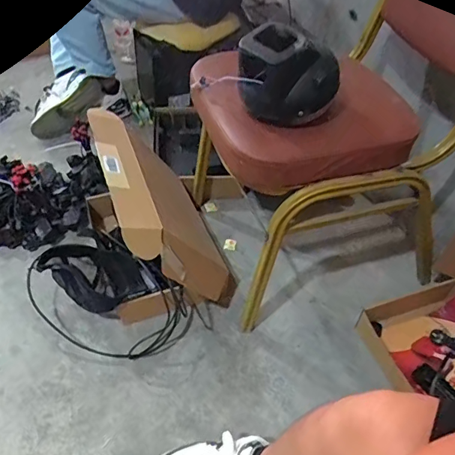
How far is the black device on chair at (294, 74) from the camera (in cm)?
74.4
